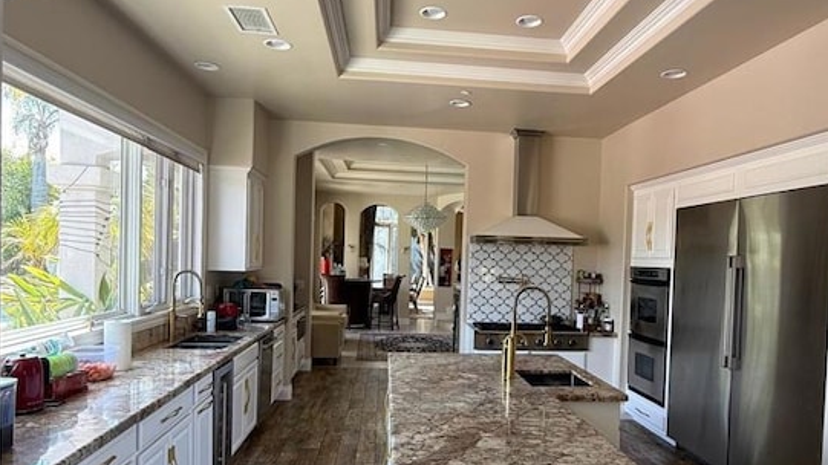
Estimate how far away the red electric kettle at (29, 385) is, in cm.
236.3
